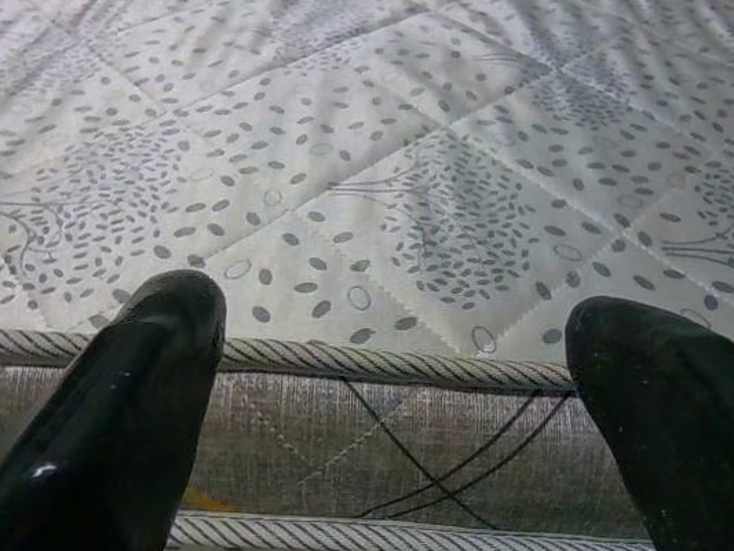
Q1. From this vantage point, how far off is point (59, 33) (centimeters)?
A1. 33.0

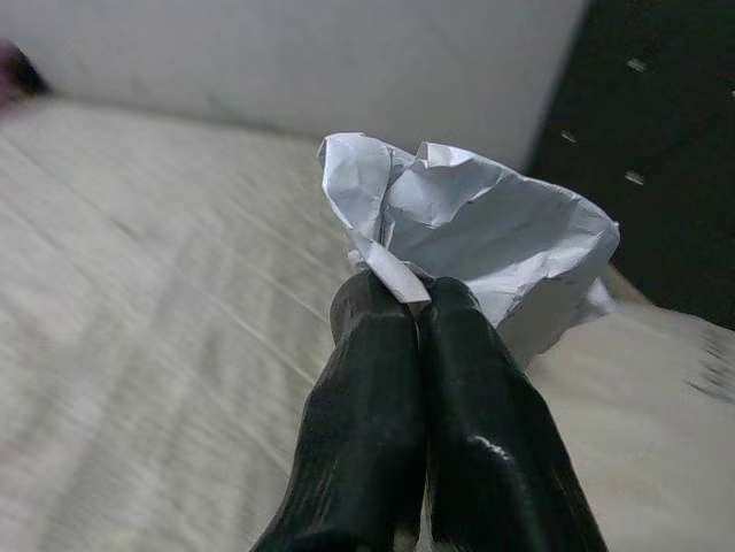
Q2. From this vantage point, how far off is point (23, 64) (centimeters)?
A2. 101.9

